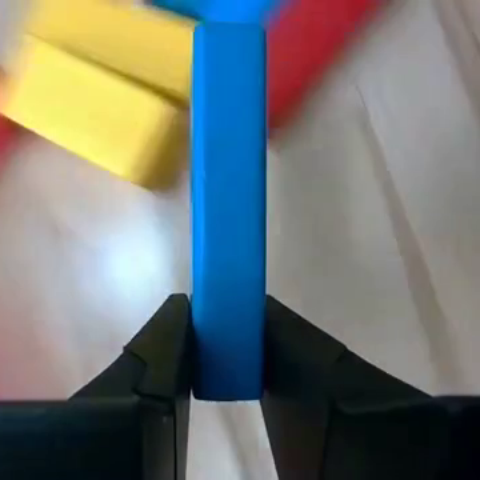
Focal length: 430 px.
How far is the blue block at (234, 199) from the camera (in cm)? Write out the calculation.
Actual size ≈ 1.4 cm
Edges: (190, 199), (264, 200)
Size in pixels = √((264 − 190)² + (200 − 199)²) = 74 px
Distance from the camera = focal length × actual size / size in pixels = 430 × 1.4 / 74 = 8.1 cm
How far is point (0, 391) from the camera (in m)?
0.181
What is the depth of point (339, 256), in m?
0.154
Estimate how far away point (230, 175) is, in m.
0.080
